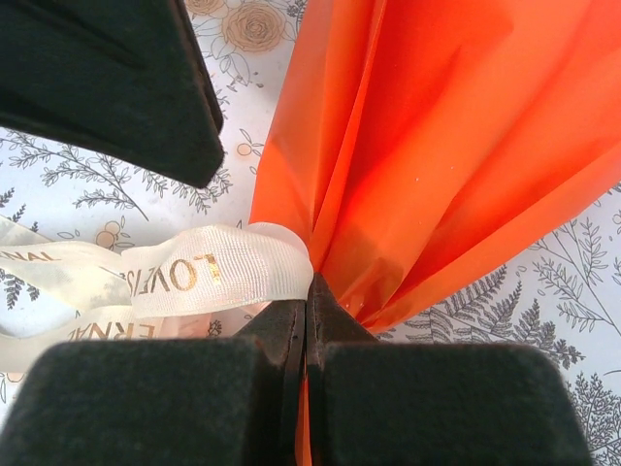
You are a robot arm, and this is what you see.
**If the gathered paper seen at <456, 147> gets towed away from the middle of the image, which side goes last, right or left?
A. left
B. right**
A

**If this photo were printed across a two-page spread, which page would the gold-lettered ribbon seen at <213, 273> be on, left or right?
A. right
B. left**
B

**Reading the photo right to left like a line of Arabic text, do you come to the gathered paper seen at <456, 147> before or after the photo's centre?
A. after
B. before**
B

